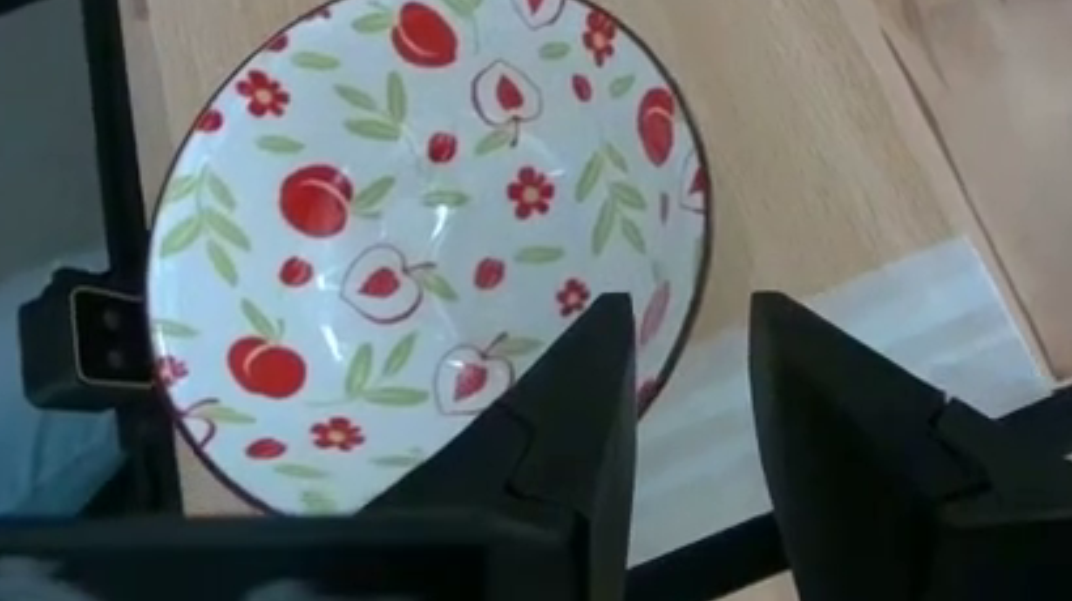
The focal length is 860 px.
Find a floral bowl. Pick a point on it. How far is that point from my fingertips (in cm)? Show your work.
Where the fingertips would meet: pixel (714, 343), depth: about 10.9 cm
Floral bowl: pixel (437, 181), depth: about 22.0 cm
Forward = object depth - fingertip depth = 22.0 - 10.9 = 11.1 cm
Right of the fingertips: about -6.0 cm
Down from the fingertips: about -2.3 cm
Distance = sqrt(forward^2 + right^2 + down^2) = sqrt(11.1^2 + (-6.0)^2 + (-2.3)^2) = 12.8 cm
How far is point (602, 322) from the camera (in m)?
0.096
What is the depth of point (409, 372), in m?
0.206
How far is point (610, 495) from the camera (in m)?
0.075
